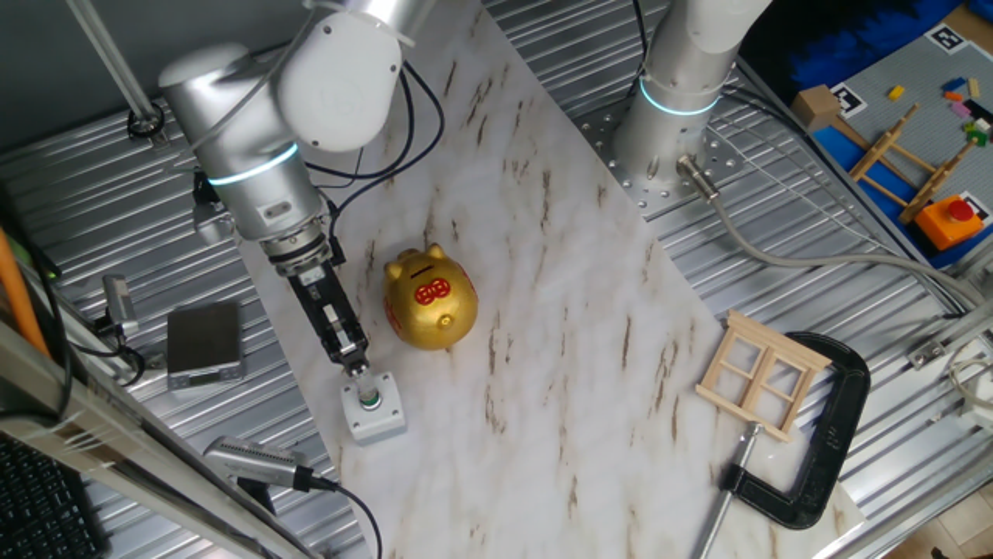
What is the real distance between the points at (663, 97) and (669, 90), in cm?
1.8
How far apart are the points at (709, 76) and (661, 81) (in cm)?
6.8
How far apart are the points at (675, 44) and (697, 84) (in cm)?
7.4
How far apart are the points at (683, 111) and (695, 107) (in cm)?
1.8
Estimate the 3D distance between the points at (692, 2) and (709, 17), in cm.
3.1
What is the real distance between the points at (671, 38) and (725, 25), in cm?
8.1
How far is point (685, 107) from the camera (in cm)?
106.5
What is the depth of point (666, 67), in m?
1.018
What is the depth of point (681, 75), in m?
1.012
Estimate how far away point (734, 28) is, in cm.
93.4
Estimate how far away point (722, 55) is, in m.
0.978
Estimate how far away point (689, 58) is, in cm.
98.2
